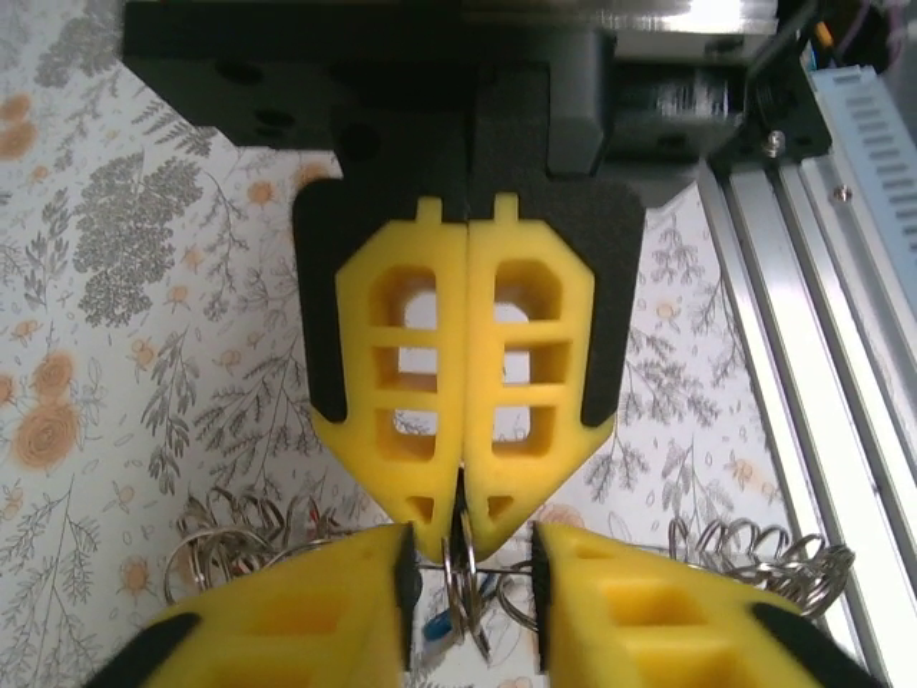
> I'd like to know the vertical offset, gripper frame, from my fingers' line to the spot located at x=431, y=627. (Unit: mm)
down by 175
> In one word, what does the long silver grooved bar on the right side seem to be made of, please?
Metal
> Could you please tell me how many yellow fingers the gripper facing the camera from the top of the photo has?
Two fingers
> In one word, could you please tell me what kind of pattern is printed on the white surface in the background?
Floral
